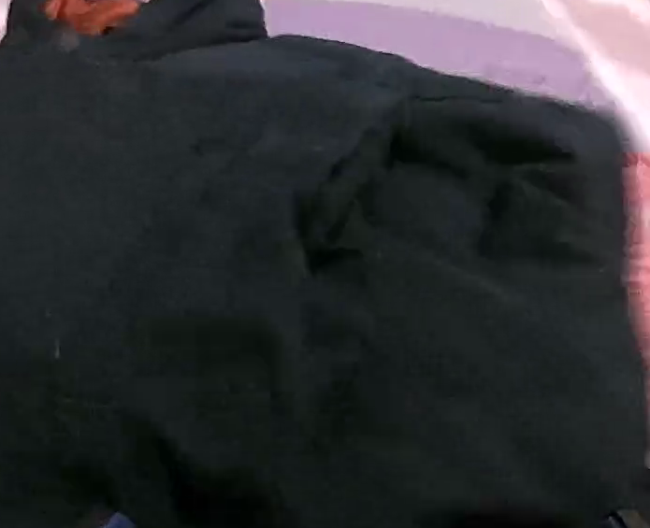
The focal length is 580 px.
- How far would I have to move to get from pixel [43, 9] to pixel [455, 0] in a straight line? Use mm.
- Roughly 443 mm in a straight line.
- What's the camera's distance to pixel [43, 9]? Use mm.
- The camera is 372 mm from pixel [43, 9].
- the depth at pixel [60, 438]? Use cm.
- Estimated at 12.6 cm.
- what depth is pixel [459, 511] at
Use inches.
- Around 4.6 in.
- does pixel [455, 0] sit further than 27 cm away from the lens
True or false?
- true
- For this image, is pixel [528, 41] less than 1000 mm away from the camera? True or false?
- true
